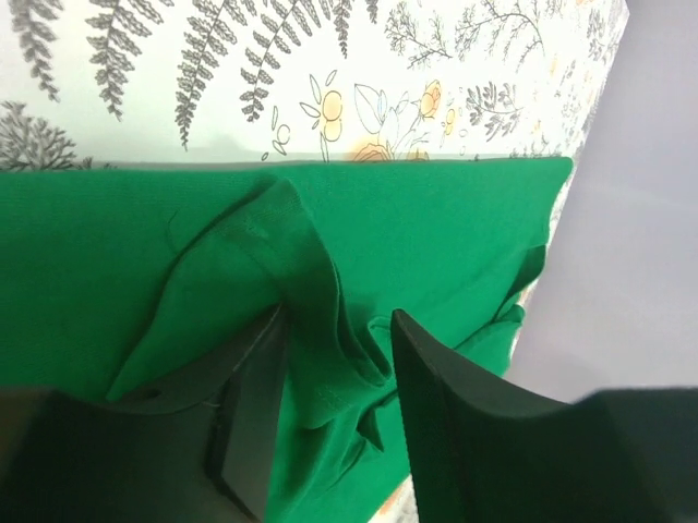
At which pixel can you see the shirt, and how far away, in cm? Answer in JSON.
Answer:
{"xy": [436, 229], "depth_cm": 23.8}

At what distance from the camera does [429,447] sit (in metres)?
0.087

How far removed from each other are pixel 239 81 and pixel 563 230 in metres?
0.616

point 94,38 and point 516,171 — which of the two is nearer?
point 94,38

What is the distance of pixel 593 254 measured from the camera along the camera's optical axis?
0.607 metres

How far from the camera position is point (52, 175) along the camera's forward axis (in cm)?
8.2

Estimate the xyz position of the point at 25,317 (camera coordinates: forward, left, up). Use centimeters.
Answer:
(8.6, 6.4, -1.1)

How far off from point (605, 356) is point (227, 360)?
26.97 inches

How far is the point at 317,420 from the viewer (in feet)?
0.559

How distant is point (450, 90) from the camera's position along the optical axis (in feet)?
0.697

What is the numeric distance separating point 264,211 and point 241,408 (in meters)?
0.055

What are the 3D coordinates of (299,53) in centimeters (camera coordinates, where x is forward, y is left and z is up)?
(12.8, 1.2, 6.4)

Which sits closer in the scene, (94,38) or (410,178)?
(94,38)

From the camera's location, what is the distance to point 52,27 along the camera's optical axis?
0.079m

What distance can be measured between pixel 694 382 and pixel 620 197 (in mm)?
269

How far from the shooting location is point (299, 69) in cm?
13.0

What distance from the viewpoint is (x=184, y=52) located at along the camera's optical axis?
0.100m

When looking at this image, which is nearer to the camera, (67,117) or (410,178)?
(67,117)
